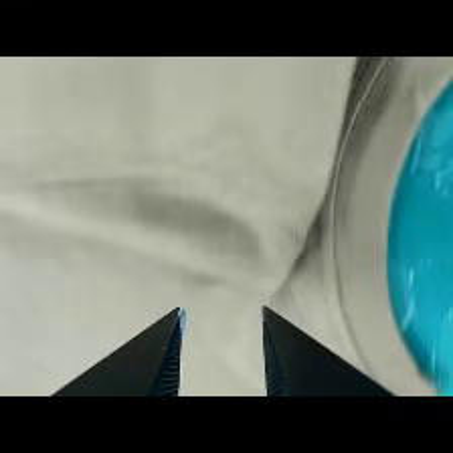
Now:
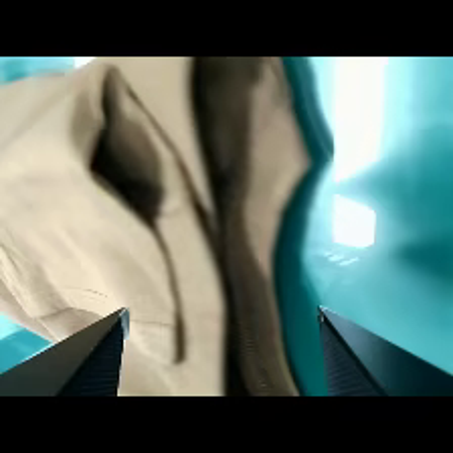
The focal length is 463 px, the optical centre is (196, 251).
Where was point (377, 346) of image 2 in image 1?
on the gripper
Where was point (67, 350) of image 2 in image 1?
on the gripper
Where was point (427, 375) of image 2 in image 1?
on the gripper
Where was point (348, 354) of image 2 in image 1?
on the gripper
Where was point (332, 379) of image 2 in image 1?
on the gripper
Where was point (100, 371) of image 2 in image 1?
on the gripper
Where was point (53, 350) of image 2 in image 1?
on the gripper
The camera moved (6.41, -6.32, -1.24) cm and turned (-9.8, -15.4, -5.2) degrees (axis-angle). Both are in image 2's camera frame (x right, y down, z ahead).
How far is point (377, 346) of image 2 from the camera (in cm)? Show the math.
Match in image 1: it moves with the camera, so can't triangulate
Depth by eye ≈ 13.1 cm
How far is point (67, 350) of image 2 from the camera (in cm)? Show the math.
Match in image 1: it moves with the camera, so can't triangulate
Depth by eye ≈ 13.0 cm
